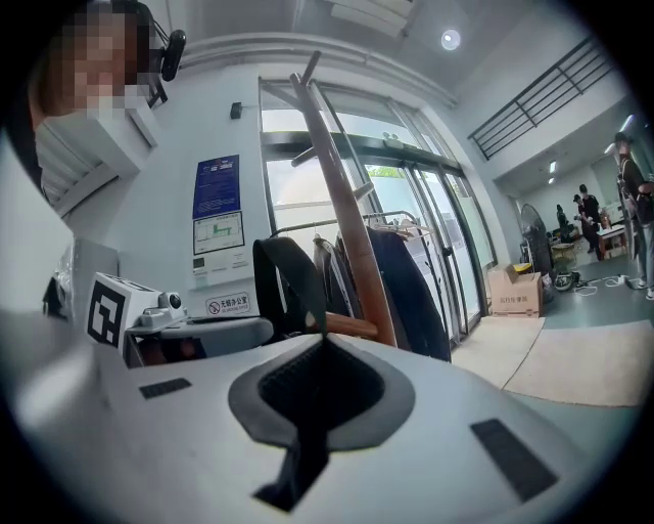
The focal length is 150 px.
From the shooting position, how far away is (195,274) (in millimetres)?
665

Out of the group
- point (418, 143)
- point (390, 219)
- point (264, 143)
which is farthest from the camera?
point (418, 143)

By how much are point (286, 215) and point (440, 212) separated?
6.244 ft

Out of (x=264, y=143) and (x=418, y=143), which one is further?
(x=418, y=143)

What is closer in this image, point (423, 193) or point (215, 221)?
point (215, 221)

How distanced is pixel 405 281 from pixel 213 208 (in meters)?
1.079

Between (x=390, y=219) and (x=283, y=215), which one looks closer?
(x=390, y=219)

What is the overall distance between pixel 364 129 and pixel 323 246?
83.44 inches

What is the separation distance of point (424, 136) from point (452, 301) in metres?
3.047

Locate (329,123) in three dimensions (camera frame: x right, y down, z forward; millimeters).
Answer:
(36, -1732, 1571)

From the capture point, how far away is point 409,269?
633mm

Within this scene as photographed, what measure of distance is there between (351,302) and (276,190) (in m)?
1.152

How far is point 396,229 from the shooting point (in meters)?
0.732

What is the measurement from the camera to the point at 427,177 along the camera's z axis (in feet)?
6.014

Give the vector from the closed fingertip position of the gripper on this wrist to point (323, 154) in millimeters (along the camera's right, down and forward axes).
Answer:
(2, -215, 101)

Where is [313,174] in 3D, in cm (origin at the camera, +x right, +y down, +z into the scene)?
(-13.1, -83.4, 138.2)

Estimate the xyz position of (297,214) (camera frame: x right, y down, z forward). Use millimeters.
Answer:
(-241, -385, 1248)

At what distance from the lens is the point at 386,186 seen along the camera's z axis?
1579 mm

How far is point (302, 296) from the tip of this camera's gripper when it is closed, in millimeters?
29

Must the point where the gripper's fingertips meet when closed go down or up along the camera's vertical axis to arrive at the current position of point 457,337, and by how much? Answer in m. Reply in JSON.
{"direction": "down", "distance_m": 0.878}

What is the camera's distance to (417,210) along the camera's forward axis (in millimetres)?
1627

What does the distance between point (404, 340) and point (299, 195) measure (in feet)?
4.237

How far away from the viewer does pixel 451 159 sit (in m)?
2.164

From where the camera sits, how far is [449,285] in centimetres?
149.7

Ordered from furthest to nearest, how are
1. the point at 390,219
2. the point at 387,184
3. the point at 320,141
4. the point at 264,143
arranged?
the point at 387,184 → the point at 264,143 → the point at 390,219 → the point at 320,141

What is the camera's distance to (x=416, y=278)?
61.4 centimetres

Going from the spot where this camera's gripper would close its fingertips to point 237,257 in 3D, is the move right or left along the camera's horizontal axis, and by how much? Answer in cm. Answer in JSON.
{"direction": "left", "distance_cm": 45.7}
